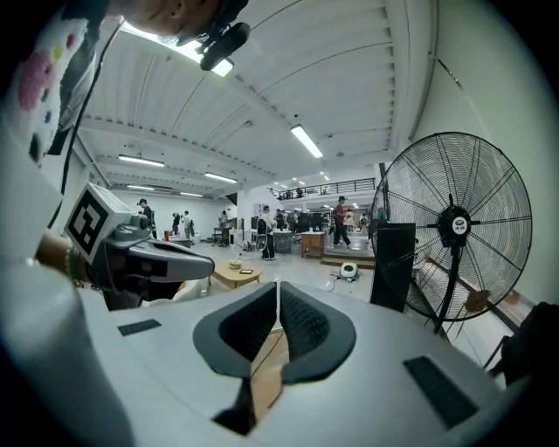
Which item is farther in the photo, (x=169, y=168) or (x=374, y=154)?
(x=169, y=168)

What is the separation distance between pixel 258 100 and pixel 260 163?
2.534 meters

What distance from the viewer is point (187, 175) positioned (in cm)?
425.3

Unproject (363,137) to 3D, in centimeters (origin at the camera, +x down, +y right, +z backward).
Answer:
(-184.7, 188.7, -239.4)

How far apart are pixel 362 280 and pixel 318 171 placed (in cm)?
333.1

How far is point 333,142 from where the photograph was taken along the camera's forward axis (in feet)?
9.088

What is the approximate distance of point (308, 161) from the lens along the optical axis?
3.844m

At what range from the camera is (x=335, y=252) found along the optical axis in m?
3.502

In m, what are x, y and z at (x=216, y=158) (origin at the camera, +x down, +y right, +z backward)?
(-1.654, -1.701, -3.186)

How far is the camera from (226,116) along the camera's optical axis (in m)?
1.887

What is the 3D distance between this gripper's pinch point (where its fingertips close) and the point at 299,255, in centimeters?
440.6

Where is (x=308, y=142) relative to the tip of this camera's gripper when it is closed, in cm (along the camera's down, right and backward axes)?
(-149.4, 55.3, -213.5)

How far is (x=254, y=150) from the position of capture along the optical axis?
10.574 feet

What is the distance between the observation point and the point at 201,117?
1.788 meters

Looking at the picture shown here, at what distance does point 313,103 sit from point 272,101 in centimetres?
62.8

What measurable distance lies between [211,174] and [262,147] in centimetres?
201.7

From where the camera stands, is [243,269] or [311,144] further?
[311,144]

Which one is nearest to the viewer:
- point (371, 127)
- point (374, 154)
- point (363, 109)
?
point (363, 109)

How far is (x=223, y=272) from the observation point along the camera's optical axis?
160.0 cm

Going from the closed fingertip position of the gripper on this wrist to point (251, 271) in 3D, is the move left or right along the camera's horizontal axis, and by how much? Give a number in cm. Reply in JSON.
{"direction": "left", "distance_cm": 36.5}

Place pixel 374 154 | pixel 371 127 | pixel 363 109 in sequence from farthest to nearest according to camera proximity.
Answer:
1. pixel 374 154
2. pixel 371 127
3. pixel 363 109

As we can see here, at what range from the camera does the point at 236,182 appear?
4.736 metres

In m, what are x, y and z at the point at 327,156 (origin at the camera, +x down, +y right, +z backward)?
(-1.835, 1.380, -3.516)

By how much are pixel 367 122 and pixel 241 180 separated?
4415 millimetres

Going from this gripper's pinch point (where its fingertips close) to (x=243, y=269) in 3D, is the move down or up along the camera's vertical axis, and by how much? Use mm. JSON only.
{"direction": "down", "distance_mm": 644}

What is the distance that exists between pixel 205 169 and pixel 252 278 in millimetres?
4384

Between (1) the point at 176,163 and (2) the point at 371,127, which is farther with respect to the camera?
(1) the point at 176,163
